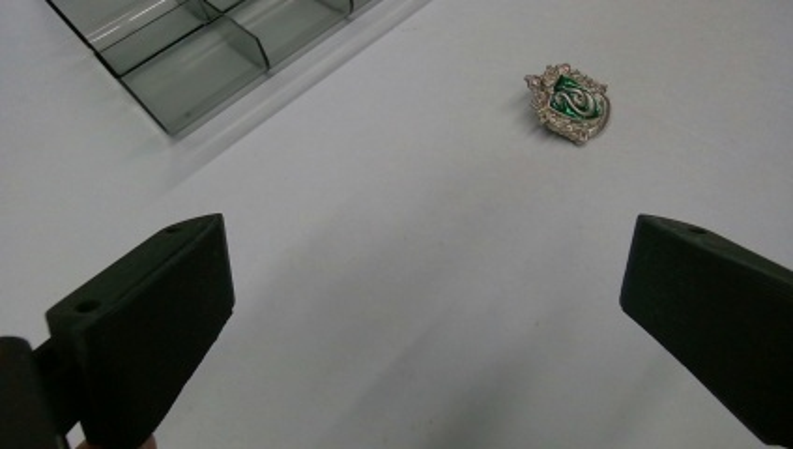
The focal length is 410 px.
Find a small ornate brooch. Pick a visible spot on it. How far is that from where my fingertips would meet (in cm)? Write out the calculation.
Where the fingertips would meet: pixel (431, 251), depth ≈ 11.4 cm
Small ornate brooch: pixel (571, 105), depth ≈ 17.6 cm
Ahead = object depth - fingertip depth = 17.6 - 11.4 = 6.2 cm
Right of the fingertips ≈ 6.7 cm
Down from the fingertips ≈ -5.9 cm
Straight-line distance = √(ahead² + right² + down²) = √(6.2² + 6.7² + (-5.9)²) = 10.9 cm
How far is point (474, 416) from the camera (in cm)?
13.1
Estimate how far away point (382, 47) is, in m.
0.220
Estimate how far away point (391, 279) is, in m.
0.156
